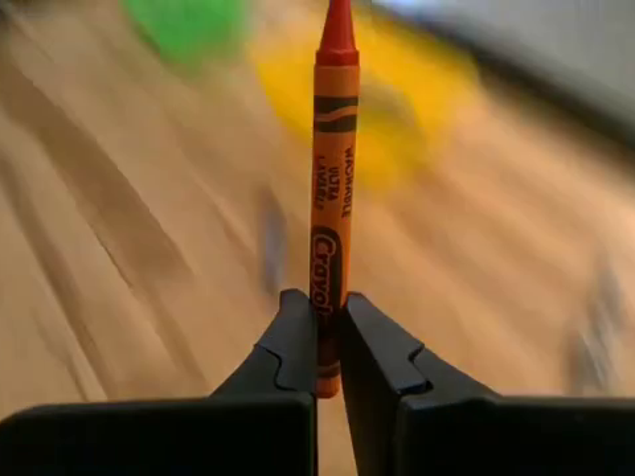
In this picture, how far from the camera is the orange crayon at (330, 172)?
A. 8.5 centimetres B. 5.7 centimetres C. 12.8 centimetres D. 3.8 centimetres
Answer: A. 8.5 centimetres
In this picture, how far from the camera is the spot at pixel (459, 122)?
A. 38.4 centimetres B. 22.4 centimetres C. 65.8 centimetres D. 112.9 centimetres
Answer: A. 38.4 centimetres
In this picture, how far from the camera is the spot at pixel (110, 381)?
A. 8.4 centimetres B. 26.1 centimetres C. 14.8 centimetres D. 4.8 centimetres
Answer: B. 26.1 centimetres
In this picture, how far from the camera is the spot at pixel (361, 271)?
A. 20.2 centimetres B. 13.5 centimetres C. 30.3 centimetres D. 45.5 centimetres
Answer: C. 30.3 centimetres
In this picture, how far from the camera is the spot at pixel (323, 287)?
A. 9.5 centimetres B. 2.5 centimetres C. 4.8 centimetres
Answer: A. 9.5 centimetres
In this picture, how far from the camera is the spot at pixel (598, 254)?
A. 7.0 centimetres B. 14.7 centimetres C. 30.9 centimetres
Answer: C. 30.9 centimetres
